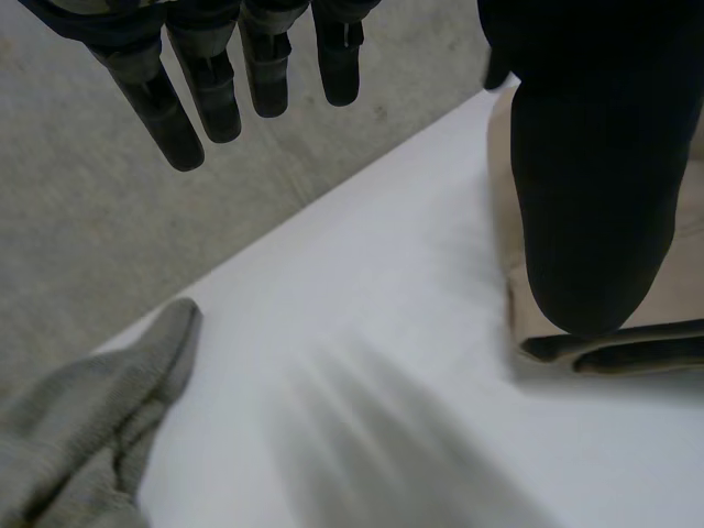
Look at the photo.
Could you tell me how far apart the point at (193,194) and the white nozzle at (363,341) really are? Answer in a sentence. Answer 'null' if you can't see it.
null
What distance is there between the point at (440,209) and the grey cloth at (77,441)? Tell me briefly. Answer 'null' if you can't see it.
About 39.7 cm apart.
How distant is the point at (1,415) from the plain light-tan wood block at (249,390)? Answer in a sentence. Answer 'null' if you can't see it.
null
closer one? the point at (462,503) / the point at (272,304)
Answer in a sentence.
The nearer one is the point at (462,503).
